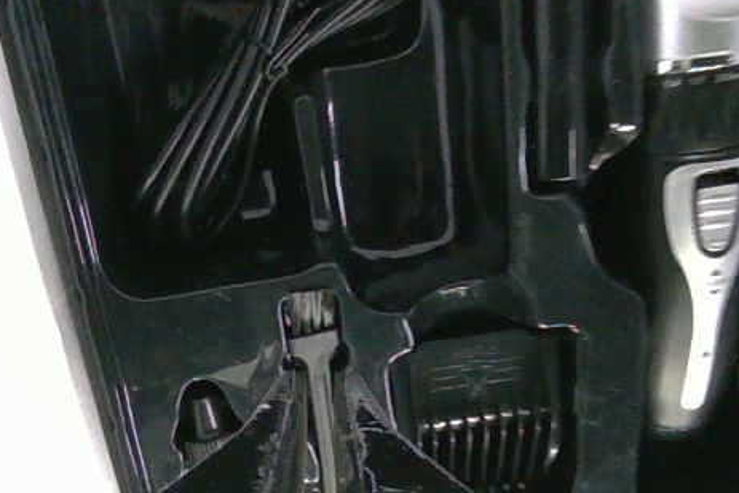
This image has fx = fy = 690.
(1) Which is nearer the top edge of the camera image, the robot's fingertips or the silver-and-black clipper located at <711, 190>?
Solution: the silver-and-black clipper located at <711, 190>
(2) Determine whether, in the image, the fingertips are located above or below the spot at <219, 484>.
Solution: above
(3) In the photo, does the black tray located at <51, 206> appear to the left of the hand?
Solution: yes
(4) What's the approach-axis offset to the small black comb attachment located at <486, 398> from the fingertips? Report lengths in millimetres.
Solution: 22 millimeters
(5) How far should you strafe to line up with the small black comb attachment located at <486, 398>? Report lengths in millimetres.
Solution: 47 millimeters right
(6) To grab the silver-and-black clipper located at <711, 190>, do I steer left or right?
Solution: right
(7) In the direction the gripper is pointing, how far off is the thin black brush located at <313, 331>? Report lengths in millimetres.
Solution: 24 millimeters
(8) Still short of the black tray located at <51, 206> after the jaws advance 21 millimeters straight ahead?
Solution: yes
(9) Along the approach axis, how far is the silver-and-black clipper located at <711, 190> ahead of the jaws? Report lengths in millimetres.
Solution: 54 millimeters
